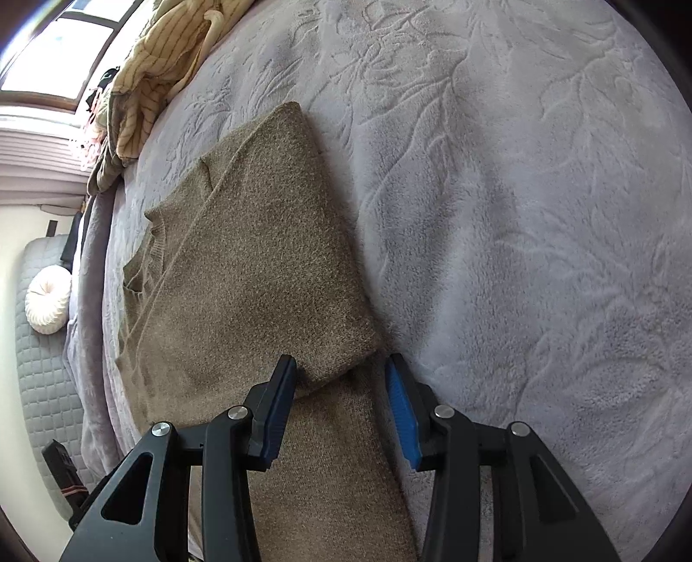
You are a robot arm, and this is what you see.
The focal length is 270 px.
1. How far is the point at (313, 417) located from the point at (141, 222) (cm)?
33.4
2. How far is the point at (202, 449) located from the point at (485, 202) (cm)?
12.6
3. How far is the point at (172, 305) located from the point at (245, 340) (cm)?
9.3
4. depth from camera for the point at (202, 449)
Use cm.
6.0
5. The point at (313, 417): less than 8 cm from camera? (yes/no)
no
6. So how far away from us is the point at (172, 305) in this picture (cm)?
18.1
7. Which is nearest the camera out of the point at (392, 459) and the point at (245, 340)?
point at (392, 459)
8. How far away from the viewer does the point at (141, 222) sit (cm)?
27.2
